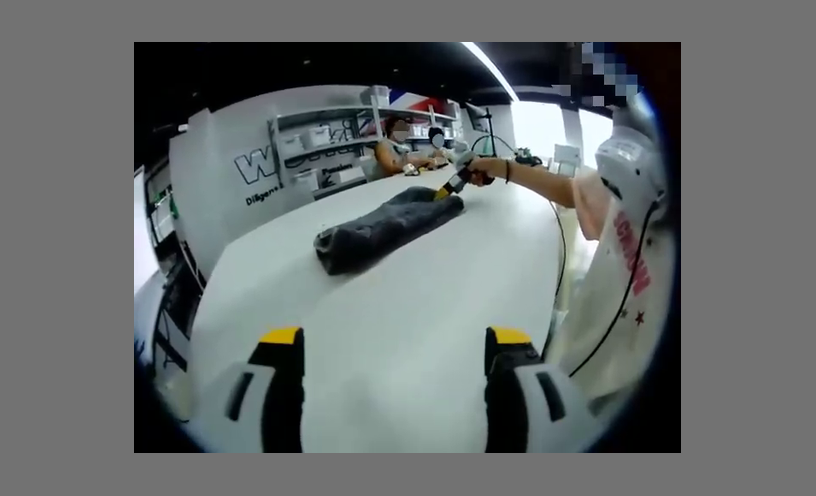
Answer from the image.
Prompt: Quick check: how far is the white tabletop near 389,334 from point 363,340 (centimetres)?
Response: 3.0

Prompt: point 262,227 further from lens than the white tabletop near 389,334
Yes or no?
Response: yes

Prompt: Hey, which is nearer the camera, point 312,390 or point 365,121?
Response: point 312,390

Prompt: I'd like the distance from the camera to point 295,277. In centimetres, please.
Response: 29.6

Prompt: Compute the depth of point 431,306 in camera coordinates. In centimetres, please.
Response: 20.5

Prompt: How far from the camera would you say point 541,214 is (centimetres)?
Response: 39.0

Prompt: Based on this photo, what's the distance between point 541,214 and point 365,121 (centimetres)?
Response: 392.9

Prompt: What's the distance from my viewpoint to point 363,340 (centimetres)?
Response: 17.3

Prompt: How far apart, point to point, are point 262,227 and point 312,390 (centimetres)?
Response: 95.2

